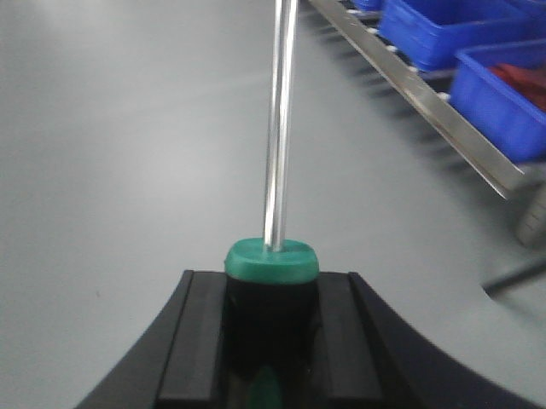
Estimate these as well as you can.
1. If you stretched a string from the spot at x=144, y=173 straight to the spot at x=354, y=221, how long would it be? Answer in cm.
83.9 centimeters.
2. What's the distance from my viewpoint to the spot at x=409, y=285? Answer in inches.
51.4 inches.
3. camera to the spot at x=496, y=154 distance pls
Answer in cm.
114.8 centimeters.
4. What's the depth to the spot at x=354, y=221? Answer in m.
1.482 meters.
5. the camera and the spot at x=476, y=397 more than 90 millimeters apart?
Nope.
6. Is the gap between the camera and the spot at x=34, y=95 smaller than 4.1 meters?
Yep.
